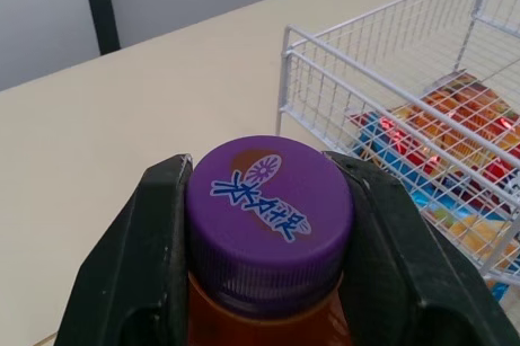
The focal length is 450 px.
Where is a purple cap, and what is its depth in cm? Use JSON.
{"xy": [269, 210], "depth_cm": 7.5}
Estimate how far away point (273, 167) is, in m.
0.08
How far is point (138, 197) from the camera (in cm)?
7.4
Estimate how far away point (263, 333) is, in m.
0.08
